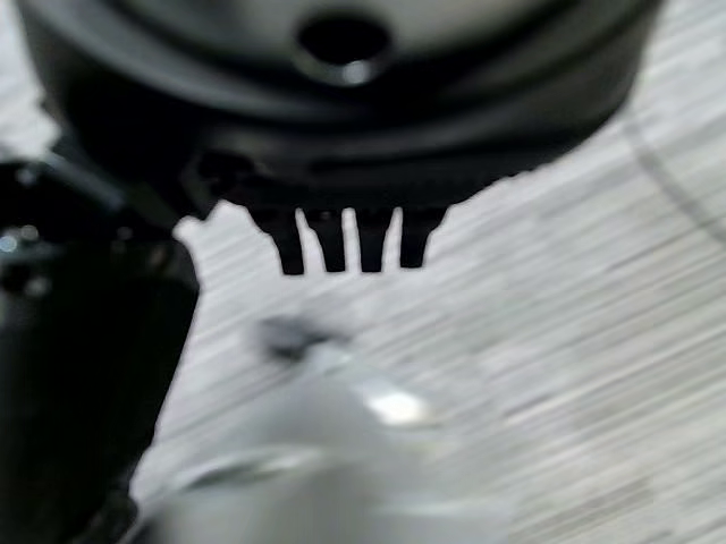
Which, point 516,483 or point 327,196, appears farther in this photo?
point 516,483

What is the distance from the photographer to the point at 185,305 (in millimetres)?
83

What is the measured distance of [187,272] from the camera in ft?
0.267

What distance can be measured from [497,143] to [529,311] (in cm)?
60.0

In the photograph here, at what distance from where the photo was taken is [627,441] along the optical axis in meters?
0.550

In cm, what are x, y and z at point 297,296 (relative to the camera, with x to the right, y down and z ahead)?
(-12.2, 2.5, 64.9)

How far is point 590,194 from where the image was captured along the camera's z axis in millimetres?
595

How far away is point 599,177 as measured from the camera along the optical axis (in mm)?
597

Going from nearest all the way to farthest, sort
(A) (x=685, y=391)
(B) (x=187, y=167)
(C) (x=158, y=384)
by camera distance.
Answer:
(B) (x=187, y=167) → (C) (x=158, y=384) → (A) (x=685, y=391)

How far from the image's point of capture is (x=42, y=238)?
2.38 inches

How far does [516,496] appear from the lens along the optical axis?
56.8 cm

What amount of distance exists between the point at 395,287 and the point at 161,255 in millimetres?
562

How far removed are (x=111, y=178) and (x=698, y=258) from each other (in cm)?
76.9

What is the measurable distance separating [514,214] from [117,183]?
641mm

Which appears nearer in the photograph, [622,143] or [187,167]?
[187,167]

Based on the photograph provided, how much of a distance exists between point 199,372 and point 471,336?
51.4 centimetres

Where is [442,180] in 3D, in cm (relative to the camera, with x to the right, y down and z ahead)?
(1.5, -1.9, 6.5)

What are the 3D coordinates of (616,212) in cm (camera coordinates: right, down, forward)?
(43.3, -12.1, 58.3)

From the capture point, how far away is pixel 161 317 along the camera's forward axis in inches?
3.06

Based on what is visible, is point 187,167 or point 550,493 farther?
point 550,493

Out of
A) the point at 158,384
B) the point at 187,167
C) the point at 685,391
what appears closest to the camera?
the point at 187,167

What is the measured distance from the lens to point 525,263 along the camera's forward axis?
1.950 ft

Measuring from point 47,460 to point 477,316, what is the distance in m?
0.593
